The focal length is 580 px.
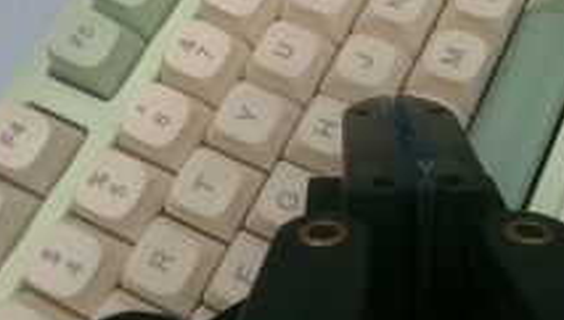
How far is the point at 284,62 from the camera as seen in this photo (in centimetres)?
14.0

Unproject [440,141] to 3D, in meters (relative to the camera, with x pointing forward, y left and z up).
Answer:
(0.094, -0.027, 0.003)

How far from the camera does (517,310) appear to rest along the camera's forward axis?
64mm

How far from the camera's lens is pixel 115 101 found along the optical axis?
15.0 centimetres

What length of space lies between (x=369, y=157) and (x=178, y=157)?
0.06m

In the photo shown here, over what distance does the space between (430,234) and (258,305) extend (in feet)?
0.10

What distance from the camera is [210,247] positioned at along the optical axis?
0.13 m

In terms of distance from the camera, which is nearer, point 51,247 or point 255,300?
point 255,300

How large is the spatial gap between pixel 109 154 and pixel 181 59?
28 millimetres

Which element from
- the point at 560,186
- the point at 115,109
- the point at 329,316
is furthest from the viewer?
the point at 115,109

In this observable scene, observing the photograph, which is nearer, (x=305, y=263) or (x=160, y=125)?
(x=305, y=263)

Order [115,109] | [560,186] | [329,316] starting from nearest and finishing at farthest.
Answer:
[329,316]
[560,186]
[115,109]

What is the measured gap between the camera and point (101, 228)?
0.13m

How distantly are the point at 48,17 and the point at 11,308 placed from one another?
0.378 feet

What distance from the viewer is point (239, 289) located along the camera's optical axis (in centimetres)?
12.2

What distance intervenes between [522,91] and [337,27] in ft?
0.16

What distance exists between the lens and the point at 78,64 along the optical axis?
146mm

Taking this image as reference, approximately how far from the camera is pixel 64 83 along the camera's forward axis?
15.6cm

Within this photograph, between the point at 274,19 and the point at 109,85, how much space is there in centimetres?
4.4

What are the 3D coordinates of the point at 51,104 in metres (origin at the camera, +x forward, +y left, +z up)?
(0.153, 0.057, 0.014)

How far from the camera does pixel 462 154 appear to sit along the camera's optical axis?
90 millimetres

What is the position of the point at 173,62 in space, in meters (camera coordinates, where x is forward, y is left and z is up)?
(0.143, 0.025, 0.023)

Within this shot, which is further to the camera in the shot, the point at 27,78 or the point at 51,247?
the point at 27,78
